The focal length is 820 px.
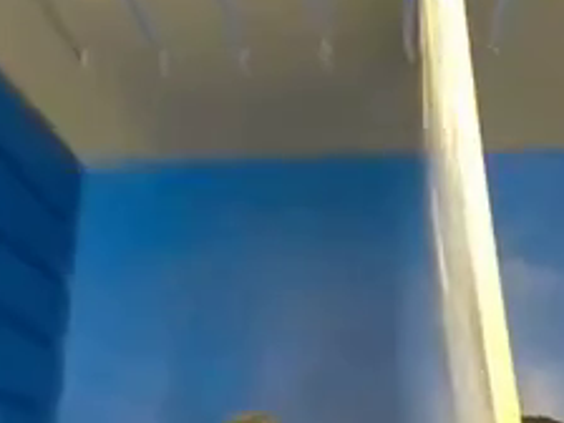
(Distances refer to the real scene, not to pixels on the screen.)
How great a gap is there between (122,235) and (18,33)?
7.6cm

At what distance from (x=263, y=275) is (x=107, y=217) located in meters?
0.06

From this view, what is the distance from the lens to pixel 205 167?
28.1 centimetres

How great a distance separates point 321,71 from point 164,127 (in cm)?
5.9

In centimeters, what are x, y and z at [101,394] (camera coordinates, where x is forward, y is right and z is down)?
(25.4, -5.6, 5.8)

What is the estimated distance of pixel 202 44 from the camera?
0.23m

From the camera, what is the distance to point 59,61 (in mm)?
237

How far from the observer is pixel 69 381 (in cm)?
25.8

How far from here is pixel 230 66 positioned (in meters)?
0.23

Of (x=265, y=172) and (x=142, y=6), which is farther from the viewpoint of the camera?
(x=265, y=172)

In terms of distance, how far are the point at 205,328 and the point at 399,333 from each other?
0.06 metres

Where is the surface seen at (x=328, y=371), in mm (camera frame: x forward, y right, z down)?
(244, 14, 49)

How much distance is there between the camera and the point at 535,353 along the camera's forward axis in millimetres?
239

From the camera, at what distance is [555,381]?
0.23m

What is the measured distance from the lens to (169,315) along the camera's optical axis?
260mm

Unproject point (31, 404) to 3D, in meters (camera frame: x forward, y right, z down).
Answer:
(0.244, -0.075, 0.058)

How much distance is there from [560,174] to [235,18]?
11.9cm

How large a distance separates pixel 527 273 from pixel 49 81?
0.506 ft

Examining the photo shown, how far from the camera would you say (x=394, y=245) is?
0.26 m
